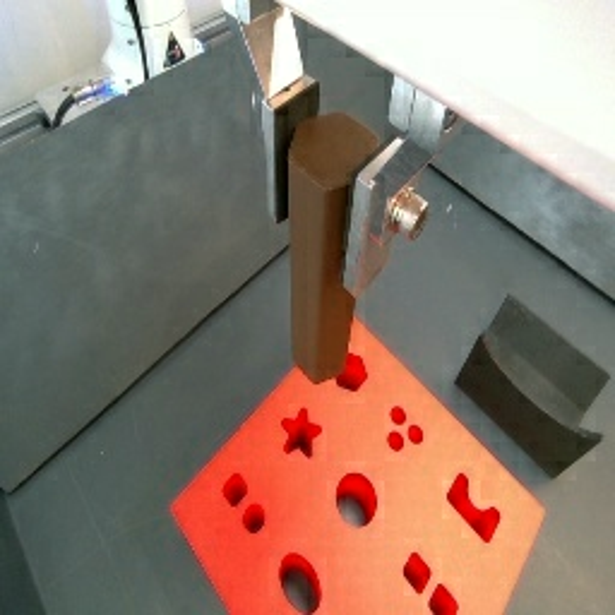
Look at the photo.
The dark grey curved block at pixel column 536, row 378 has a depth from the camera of 431 millimetres.
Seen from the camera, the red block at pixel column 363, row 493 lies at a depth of 346 millimetres.
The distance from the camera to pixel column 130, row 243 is 397 millimetres.
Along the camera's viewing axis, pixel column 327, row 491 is 324 millimetres out.
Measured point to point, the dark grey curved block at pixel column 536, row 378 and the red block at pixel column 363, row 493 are 241 millimetres apart.
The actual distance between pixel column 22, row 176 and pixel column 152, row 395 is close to 200 millimetres.
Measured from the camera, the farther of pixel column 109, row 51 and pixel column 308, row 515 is pixel column 109, row 51.
